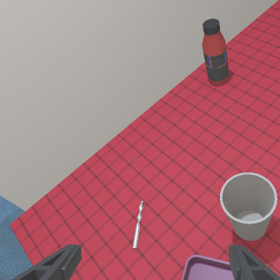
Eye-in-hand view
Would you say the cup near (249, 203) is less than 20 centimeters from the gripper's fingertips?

Nope

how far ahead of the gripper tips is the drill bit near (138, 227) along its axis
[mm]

328 millimeters

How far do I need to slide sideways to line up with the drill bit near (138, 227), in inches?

Left: 2.3 inches

